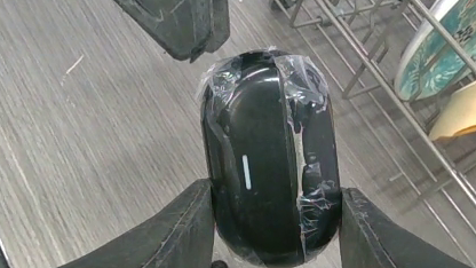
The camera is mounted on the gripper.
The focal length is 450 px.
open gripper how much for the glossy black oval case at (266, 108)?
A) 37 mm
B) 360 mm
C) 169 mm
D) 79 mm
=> A
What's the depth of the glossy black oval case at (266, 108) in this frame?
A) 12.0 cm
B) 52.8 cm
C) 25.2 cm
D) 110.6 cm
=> A
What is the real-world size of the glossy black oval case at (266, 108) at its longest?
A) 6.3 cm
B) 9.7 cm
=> A
